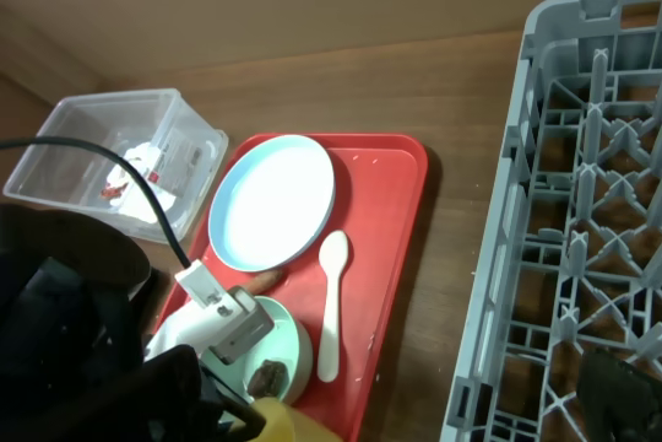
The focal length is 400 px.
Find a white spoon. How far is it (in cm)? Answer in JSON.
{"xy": [331, 306], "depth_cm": 41.3}
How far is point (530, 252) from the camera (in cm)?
35.6
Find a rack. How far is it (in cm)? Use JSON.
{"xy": [500, 225], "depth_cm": 28.8}
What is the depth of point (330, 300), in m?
0.417
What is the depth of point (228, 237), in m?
0.510
